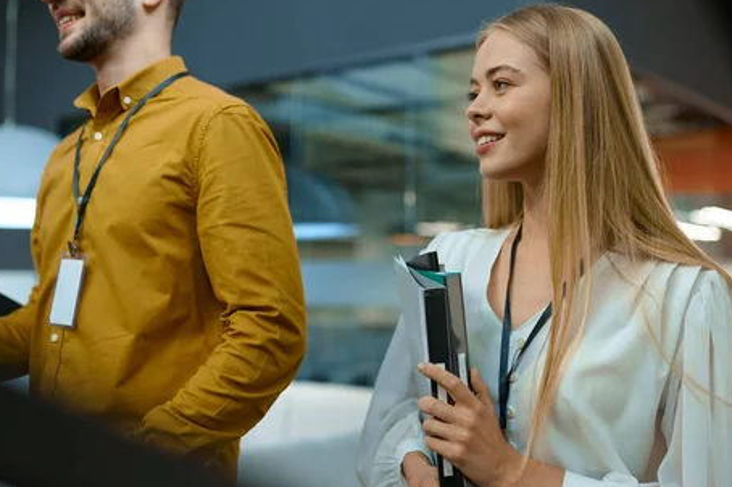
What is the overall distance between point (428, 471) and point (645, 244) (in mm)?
408

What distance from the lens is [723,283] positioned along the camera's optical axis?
108 centimetres

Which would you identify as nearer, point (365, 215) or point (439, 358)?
point (439, 358)

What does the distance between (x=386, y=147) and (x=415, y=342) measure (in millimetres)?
3676

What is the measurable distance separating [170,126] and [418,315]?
0.49 meters

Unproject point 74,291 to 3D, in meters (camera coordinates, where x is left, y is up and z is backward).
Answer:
(0.40, -0.07, -1.23)

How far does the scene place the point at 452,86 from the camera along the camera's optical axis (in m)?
4.38

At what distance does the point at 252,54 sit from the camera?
16.4ft

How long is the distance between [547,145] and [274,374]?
1.57ft

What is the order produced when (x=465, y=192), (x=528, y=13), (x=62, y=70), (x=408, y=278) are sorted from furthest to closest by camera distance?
(x=62, y=70) → (x=465, y=192) → (x=528, y=13) → (x=408, y=278)

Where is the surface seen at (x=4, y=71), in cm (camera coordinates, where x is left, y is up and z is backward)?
(219, 104, -538)

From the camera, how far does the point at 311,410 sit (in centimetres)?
390

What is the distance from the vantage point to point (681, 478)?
1.04 m

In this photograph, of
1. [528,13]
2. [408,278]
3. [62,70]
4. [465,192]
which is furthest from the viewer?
[62,70]

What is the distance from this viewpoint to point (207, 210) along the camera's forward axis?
120 cm

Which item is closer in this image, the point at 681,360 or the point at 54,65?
the point at 681,360

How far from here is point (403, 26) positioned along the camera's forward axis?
444 centimetres

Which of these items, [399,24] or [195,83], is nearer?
[195,83]

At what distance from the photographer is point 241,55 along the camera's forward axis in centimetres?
503

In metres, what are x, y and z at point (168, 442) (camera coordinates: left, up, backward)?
(0.24, -0.24, -1.09)

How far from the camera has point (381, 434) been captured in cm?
127

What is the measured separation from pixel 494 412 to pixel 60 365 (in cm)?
61

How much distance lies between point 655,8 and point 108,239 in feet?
13.9
